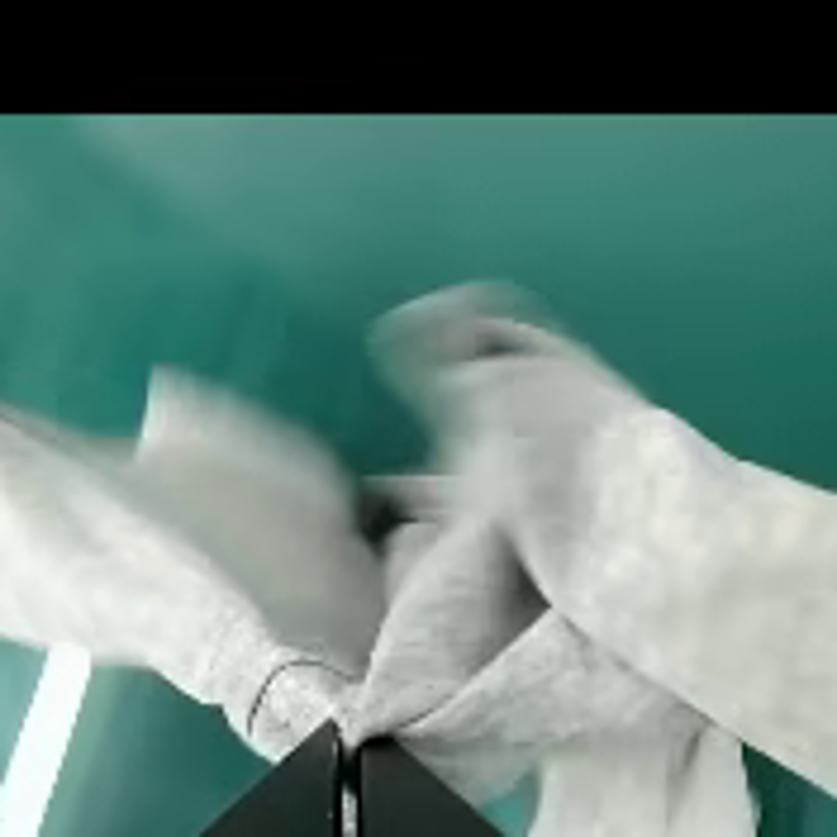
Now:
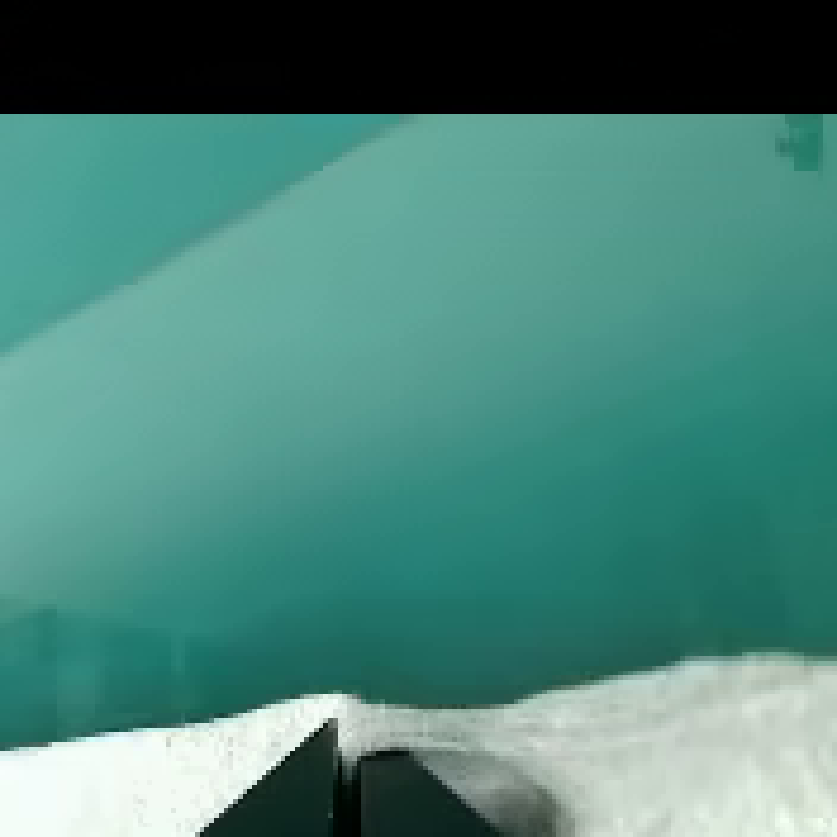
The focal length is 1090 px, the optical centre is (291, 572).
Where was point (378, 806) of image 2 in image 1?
on the gripper
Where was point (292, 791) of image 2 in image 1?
on the gripper
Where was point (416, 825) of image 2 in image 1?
on the gripper
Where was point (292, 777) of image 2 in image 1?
on the gripper
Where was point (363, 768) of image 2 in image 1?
on the gripper
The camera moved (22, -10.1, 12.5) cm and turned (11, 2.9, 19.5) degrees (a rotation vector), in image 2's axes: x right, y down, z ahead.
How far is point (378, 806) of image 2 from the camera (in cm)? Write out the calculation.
Same point in image 1: it moves with the camera, so can't triangulate
Estimated depth ≈ 13.3 cm
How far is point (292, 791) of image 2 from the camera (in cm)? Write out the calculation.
Same point in image 1: it moves with the camera, so can't triangulate
Estimated depth ≈ 13.6 cm
